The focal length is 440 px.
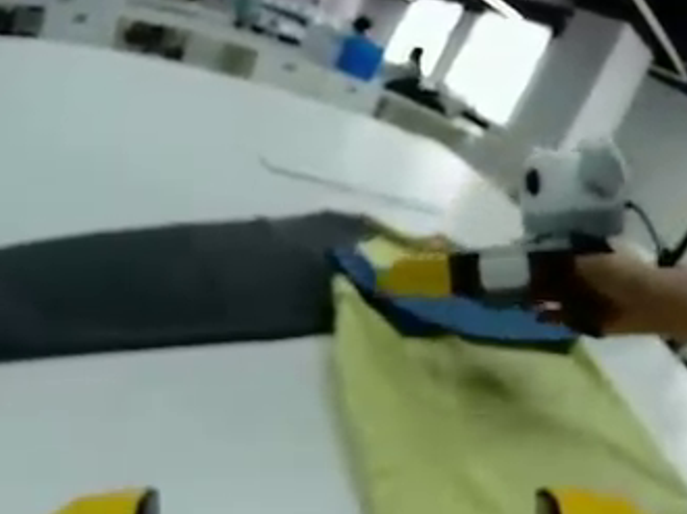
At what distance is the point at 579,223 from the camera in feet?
0.915

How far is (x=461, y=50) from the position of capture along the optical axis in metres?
5.784

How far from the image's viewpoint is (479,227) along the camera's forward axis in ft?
2.320

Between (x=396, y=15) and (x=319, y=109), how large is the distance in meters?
6.398

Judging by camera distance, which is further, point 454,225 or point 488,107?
point 488,107

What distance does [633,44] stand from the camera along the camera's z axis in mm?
3446

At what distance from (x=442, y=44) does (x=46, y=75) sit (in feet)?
20.843

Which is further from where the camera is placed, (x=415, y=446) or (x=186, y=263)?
(x=186, y=263)

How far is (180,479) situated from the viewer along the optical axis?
0.161m

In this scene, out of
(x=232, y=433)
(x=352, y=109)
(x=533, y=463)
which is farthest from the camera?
(x=352, y=109)

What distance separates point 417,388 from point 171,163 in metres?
0.328

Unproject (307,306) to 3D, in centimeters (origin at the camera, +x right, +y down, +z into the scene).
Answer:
(-2.6, 3.5, 30.8)

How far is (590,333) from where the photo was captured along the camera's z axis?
0.307 meters

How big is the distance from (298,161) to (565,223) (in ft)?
1.277

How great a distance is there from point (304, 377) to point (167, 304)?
0.094 meters

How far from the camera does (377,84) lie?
2693mm

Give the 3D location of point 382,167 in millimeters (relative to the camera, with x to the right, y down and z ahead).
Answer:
(66, -155, 752)

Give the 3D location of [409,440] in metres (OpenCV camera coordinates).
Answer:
(0.037, 0.101, 0.230)

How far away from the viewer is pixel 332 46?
2.735 m

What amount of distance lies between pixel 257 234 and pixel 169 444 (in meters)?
0.221

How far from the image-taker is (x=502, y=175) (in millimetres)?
2779

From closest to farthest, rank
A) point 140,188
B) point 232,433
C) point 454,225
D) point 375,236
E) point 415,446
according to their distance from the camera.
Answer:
point 232,433, point 415,446, point 140,188, point 375,236, point 454,225
